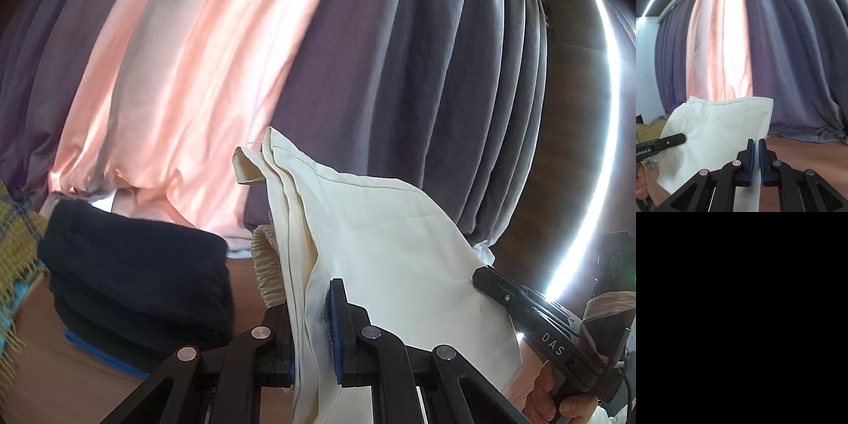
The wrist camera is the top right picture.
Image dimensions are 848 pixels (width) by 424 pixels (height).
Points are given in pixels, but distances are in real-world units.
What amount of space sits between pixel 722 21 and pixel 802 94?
0.524 meters

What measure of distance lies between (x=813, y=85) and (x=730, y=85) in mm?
376

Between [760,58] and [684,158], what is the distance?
482 millimetres

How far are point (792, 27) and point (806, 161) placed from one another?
1.967 ft

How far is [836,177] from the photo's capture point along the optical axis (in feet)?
0.696

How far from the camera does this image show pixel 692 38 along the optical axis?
0.530m

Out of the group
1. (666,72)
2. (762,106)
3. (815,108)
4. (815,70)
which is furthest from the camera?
(666,72)

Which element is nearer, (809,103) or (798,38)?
(798,38)

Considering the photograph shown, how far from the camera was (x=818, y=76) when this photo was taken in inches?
13.79

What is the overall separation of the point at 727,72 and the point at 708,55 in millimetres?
166

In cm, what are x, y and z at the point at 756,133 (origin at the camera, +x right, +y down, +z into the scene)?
(1.7, 3.4, 13.1)

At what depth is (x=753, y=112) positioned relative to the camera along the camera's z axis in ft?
0.520

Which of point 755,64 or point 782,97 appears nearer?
point 782,97

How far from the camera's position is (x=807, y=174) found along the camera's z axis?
53mm

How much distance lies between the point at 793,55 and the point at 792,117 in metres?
0.288

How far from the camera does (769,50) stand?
1.319 ft

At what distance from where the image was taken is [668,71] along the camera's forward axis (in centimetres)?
71.6

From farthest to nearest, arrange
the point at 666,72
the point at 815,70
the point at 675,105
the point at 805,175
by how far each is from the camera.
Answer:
the point at 675,105 → the point at 666,72 → the point at 815,70 → the point at 805,175

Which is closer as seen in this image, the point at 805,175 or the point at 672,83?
the point at 805,175

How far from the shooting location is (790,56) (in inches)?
16.35

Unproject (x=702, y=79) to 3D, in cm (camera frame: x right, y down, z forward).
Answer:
(-21.0, -14.2, 54.9)

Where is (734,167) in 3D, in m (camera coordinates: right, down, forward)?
(-0.006, 0.042, 0.067)

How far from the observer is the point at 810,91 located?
425 mm
